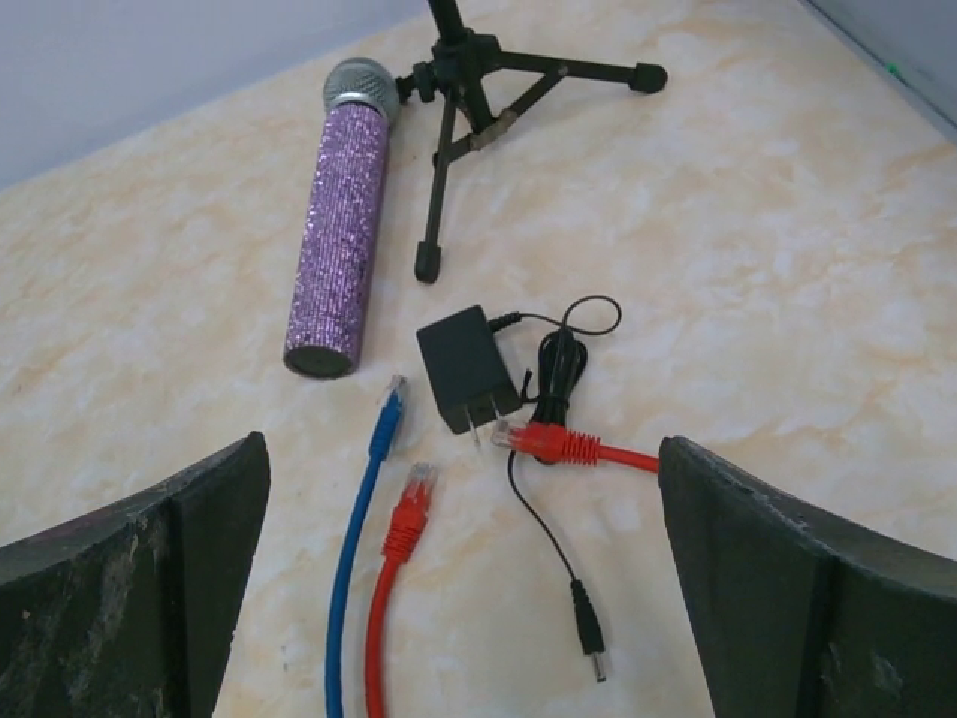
[request] If this photo were rotated 180 degrees, which would then sit nearer the top edge, the black adapter at [464, 367] or the purple microphone at [341, 225]?
[reply] the black adapter
[request] Pushing a blind up over this picture from the bottom, which disappears first: the black adapter at [464, 367] or the purple microphone at [341, 225]?
[reply] the black adapter
